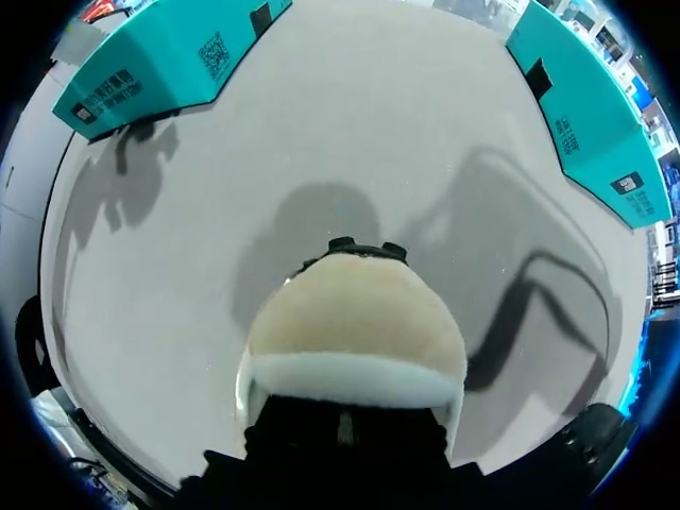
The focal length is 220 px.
Give me the depth of the point at (285, 181).
It's roughly 0.154 m from the lens.

How far back from the lens is the point at (378, 126)?
I'd estimate 0.162 m.

The point at (231, 104) to the point at (378, 126), how far?
Close to 0.144 m.

Camera distance of the point at (448, 267)?
Estimated at 0.145 m.

How far is the point at (326, 243) from the point at (448, 267)?
It comes to 0.086 m.

